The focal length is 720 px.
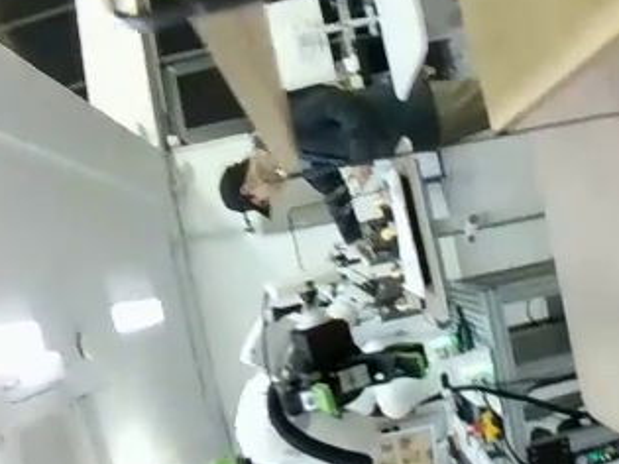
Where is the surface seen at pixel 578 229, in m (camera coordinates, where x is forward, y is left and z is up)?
(0.930, -0.366, 0.006)

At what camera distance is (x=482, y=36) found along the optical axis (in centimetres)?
50.1

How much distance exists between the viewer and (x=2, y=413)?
2.929 metres

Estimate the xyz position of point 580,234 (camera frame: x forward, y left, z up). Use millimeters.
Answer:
(923, -366, -2)

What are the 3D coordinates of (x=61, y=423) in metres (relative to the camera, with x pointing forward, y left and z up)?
(3.456, 1.284, -0.971)

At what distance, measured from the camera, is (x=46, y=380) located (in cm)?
339.3

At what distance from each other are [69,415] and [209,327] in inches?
91.08

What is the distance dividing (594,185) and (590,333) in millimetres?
236

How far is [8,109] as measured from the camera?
363.4 cm

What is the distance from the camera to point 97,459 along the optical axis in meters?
3.746

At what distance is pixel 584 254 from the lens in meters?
0.928

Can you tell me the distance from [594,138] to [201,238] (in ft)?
16.969

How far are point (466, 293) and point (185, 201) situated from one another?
3.493 m

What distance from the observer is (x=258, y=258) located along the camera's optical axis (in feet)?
18.952

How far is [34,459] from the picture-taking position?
10.059 feet

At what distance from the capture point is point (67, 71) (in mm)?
5308
